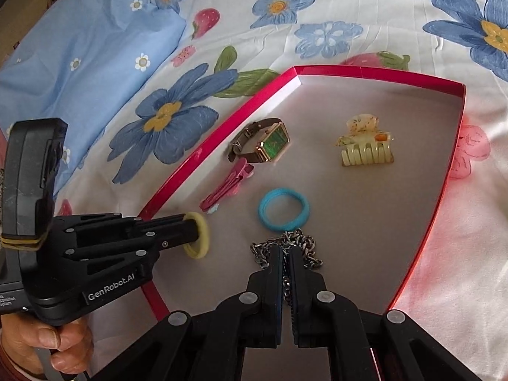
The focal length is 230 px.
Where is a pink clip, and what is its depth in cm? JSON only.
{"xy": [243, 168], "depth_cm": 19.4}
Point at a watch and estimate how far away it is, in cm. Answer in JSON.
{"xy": [272, 143], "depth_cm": 20.1}
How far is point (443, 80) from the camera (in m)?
0.152
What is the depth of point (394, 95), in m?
0.195
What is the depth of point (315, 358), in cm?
9.9
